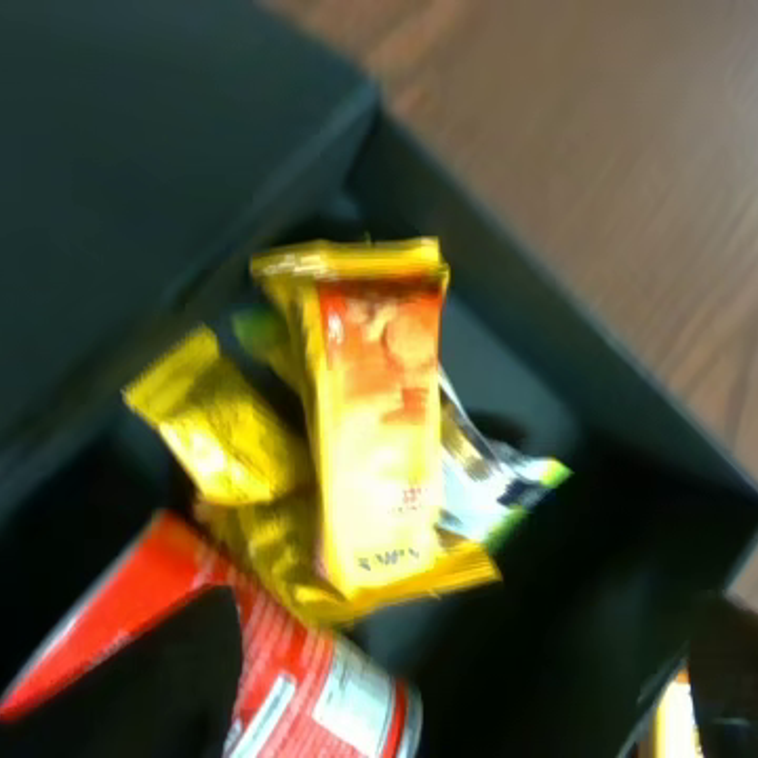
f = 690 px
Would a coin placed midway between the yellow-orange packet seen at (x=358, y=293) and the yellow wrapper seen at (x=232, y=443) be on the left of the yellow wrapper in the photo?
No
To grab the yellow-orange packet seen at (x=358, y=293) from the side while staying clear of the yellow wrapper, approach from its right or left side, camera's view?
Right
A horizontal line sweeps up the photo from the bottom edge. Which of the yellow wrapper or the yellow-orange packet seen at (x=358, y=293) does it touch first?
The yellow wrapper
